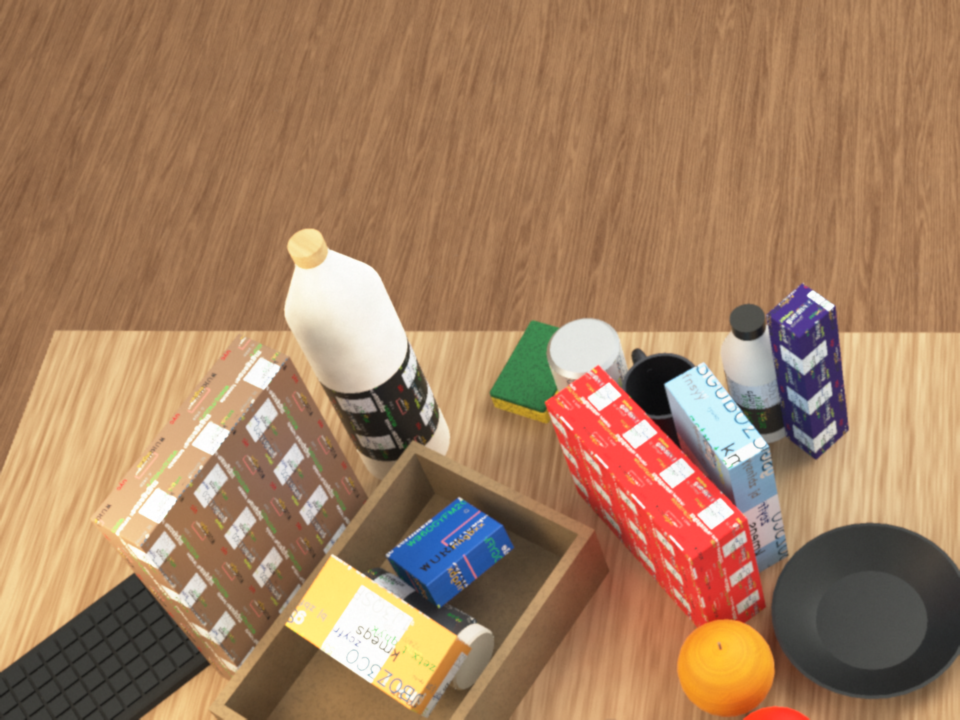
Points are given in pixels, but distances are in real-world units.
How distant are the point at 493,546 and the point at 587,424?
0.138 m

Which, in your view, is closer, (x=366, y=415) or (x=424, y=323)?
(x=366, y=415)

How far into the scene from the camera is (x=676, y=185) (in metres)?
2.772

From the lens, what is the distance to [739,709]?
1358mm

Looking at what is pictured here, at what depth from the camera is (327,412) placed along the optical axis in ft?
5.497

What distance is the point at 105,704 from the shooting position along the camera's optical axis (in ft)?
4.993

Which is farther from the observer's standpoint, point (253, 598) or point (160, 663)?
point (160, 663)

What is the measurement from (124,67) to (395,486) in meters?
1.970

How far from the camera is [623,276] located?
268.9 cm

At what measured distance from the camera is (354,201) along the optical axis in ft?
9.582

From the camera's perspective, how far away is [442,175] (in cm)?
290.7

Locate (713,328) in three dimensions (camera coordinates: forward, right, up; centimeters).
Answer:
(259.0, 35.8, 4.8)

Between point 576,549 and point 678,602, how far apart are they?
4.05 inches

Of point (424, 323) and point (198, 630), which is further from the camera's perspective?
point (424, 323)

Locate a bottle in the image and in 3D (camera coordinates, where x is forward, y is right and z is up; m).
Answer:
[360,354], at (1.443, -0.102, 0.005)

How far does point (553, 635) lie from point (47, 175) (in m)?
1.986

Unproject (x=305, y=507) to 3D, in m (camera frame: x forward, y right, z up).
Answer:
(1.447, -0.149, -0.126)

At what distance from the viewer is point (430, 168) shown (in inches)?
115.10
